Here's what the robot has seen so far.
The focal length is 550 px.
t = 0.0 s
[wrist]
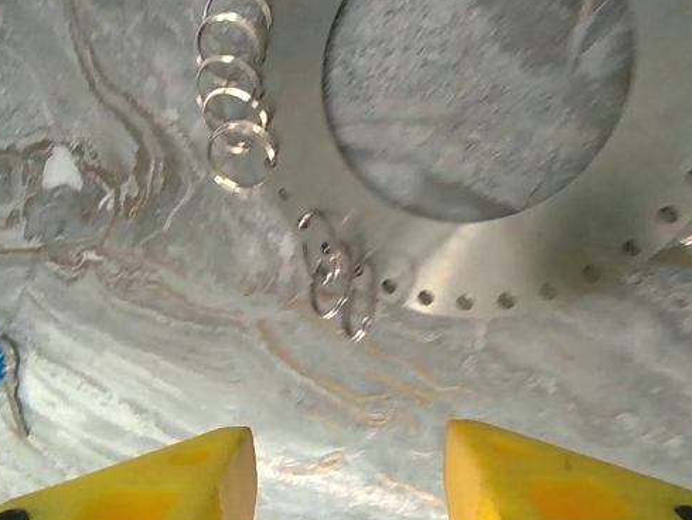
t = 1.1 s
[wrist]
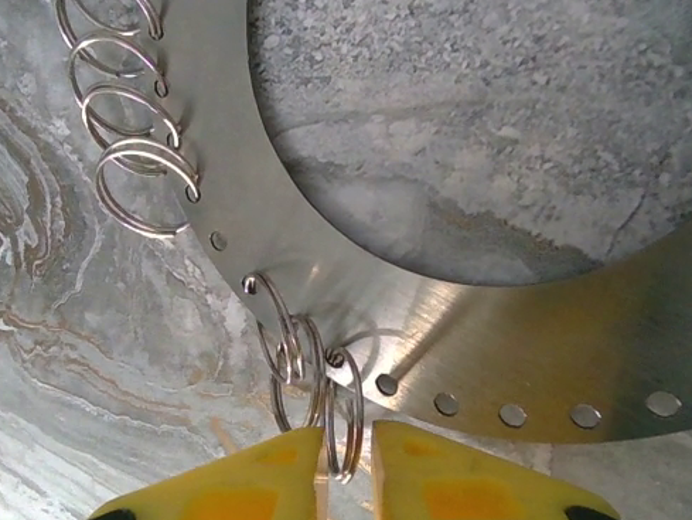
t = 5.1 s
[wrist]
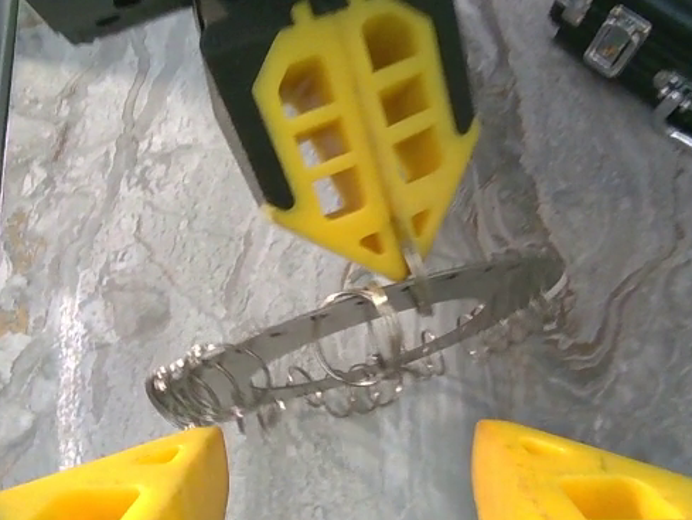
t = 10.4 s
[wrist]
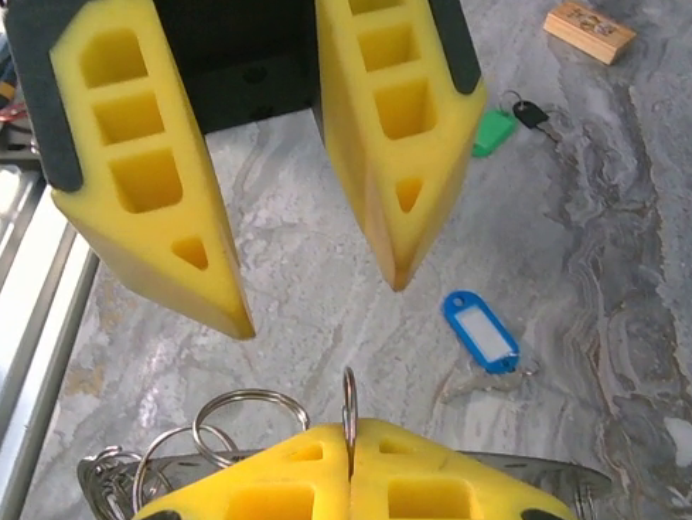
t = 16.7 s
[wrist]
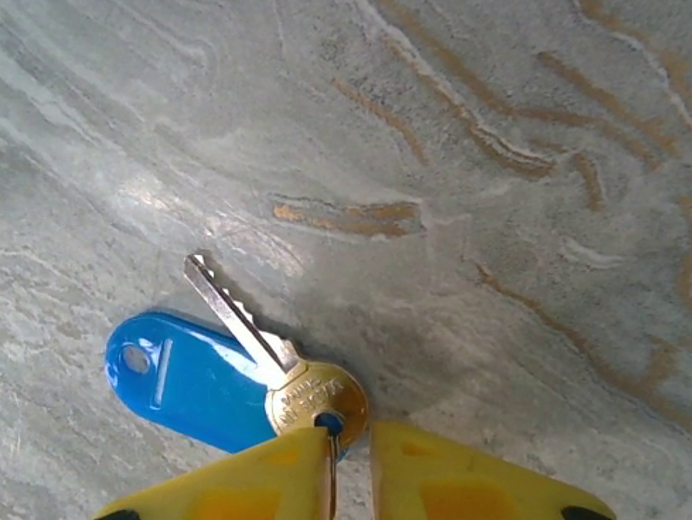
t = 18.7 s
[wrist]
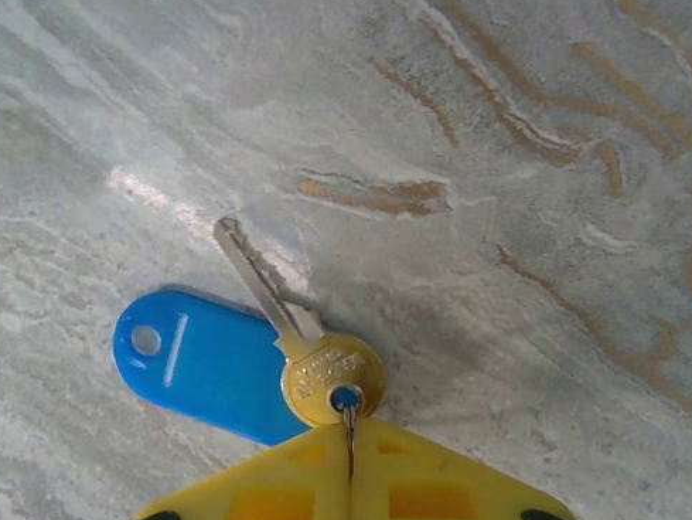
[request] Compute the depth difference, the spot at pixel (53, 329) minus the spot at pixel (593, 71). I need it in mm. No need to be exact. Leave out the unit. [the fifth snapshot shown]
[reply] 38
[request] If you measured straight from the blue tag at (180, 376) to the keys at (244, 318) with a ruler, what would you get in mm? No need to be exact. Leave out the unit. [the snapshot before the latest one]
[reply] 18
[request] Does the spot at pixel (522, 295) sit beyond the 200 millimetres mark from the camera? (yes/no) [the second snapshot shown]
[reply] No.
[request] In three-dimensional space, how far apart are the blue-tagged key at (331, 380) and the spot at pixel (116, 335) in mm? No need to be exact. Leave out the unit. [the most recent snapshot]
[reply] 42
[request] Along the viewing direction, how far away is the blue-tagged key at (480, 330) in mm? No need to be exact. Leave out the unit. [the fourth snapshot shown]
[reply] 278
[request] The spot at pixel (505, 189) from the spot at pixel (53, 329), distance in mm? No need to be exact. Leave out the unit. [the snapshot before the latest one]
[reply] 90
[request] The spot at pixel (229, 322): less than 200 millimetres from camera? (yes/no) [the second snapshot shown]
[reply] Yes.
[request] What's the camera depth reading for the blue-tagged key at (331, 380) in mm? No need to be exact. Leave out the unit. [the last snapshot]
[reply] 96
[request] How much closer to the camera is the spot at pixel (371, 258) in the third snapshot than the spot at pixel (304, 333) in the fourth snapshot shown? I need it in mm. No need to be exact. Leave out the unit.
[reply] 149
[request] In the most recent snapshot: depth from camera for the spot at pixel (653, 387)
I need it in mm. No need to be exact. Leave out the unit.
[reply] 91
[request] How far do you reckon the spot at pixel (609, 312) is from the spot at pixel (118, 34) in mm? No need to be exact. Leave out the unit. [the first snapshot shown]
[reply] 190
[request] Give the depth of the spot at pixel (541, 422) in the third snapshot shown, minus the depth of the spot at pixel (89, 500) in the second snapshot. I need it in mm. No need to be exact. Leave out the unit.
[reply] 115
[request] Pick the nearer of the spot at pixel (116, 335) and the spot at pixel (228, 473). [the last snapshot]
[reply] spot at pixel (228, 473)
